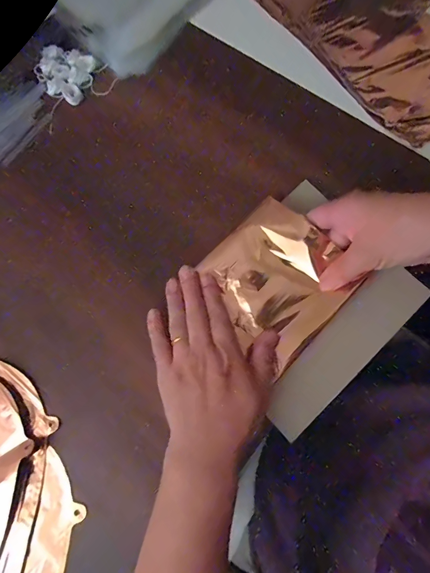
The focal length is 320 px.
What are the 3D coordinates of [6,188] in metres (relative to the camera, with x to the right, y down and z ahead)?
(-0.227, -0.107, 0.353)

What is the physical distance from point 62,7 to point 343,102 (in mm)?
346

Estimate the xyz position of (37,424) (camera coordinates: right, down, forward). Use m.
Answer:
(-0.156, 0.121, 0.284)

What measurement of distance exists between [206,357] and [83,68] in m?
0.362

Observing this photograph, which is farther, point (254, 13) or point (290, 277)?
point (254, 13)

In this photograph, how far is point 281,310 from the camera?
30.3 centimetres

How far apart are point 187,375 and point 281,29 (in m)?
0.419

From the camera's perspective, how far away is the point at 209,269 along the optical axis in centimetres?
31.0

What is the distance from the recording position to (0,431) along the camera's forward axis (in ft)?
0.913

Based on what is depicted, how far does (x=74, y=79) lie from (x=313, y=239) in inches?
12.95

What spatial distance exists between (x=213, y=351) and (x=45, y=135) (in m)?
0.311

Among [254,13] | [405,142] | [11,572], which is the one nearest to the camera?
[11,572]

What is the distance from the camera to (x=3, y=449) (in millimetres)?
274

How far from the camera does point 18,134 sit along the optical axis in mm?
366

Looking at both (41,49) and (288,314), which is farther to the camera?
(41,49)

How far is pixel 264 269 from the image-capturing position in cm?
30.7

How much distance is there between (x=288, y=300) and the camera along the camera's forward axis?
0.303 metres

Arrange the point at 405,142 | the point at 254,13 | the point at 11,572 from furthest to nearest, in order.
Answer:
1. the point at 254,13
2. the point at 405,142
3. the point at 11,572

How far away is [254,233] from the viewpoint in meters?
0.309

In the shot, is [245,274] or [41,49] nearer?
[245,274]

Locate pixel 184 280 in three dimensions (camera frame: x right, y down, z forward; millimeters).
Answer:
(-28, -6, 299)

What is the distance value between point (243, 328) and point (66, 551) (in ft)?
0.762

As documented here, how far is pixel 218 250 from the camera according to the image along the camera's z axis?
0.315m
